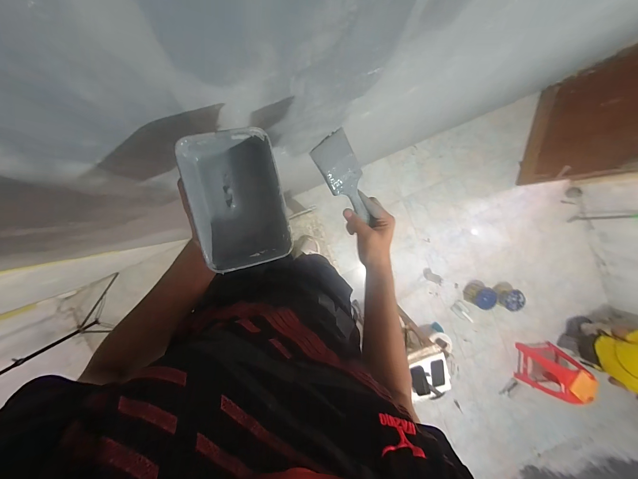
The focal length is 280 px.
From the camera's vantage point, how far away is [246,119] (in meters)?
0.441

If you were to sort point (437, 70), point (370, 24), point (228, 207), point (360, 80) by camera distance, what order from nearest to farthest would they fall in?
1. point (370, 24)
2. point (228, 207)
3. point (360, 80)
4. point (437, 70)

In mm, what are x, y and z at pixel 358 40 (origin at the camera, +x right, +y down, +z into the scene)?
(50, -252, 351)

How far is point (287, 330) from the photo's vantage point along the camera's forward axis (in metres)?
0.340

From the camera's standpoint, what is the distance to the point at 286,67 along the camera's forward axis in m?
0.350

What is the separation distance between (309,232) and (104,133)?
47.19 inches

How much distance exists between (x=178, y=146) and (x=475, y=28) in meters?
0.534

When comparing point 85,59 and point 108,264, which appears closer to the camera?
point 85,59

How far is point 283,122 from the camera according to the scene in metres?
0.532

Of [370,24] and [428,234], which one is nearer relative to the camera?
[370,24]

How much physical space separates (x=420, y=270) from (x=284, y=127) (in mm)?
2160

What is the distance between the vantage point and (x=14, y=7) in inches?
6.31

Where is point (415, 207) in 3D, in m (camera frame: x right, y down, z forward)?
(0.850, -0.285, 2.426)

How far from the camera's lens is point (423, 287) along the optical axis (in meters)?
2.431

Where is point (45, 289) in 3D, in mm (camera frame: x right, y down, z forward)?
(-1588, 291, 1605)

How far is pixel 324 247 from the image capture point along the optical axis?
1.525m

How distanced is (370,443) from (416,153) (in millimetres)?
2399

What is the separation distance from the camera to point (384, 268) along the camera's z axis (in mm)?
507

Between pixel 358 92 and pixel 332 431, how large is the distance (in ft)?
1.826

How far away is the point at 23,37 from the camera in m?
0.178

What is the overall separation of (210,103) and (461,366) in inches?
111.81

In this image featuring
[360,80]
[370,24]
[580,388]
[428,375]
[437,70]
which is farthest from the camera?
[580,388]

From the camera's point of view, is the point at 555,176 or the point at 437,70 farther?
the point at 555,176
